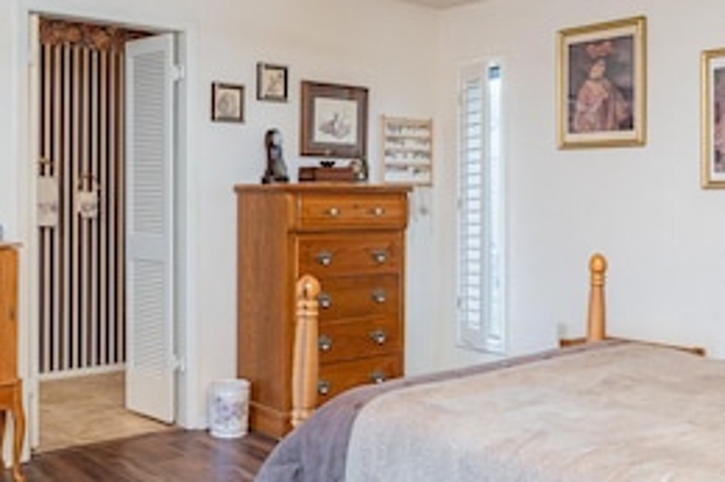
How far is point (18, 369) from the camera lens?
3.78 metres

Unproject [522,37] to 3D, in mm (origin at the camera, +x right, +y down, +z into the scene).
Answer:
(956, -1240, 5319)

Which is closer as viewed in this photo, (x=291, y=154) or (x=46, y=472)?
(x=46, y=472)

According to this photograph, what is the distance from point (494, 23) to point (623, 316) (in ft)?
6.43

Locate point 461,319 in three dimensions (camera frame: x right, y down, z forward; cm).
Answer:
(63, 50, 574)

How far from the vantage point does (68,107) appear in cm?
616

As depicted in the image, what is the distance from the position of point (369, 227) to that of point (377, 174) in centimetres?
82

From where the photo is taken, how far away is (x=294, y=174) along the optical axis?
4989 mm

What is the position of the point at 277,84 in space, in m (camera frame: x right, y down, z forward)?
(-0.50, -0.90, 4.94)

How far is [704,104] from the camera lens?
452 cm

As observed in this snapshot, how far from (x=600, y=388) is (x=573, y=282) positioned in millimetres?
2624

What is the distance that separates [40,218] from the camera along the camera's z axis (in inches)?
234

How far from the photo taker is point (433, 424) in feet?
7.02

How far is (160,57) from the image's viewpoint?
15.2 feet

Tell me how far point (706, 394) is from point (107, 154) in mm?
4911

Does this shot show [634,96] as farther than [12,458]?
Yes

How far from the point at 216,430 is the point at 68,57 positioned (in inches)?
124

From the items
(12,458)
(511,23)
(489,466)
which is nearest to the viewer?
(489,466)

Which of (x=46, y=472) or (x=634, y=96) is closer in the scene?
(x=46, y=472)

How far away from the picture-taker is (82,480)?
378cm

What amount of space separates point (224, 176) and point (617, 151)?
2.17 metres

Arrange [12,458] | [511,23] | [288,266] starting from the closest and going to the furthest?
1. [12,458]
2. [288,266]
3. [511,23]

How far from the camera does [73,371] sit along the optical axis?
20.3ft
